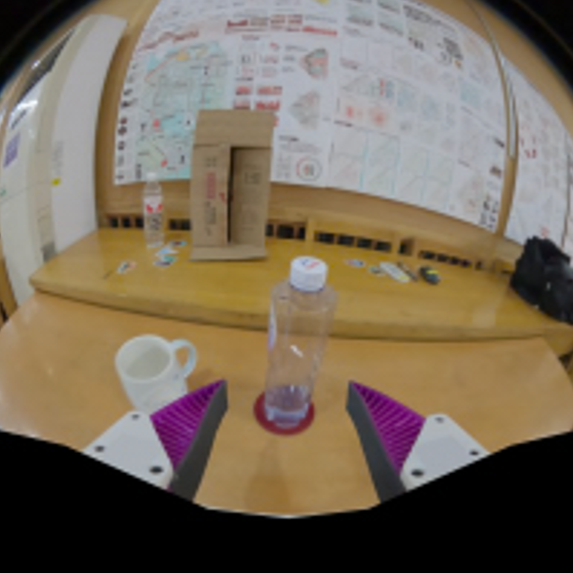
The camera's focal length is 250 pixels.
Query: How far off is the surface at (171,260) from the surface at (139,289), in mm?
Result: 156 mm.
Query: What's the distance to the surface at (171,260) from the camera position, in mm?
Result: 626 mm.
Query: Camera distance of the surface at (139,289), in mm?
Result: 491 mm.
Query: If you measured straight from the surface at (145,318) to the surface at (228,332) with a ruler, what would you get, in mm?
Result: 192 mm.
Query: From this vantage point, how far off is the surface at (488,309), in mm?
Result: 581 mm.
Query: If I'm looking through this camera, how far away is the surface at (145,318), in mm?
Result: 480 mm.
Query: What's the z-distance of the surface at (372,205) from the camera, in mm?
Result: 839 mm.
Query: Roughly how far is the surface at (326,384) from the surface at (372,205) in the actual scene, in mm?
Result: 681 mm.
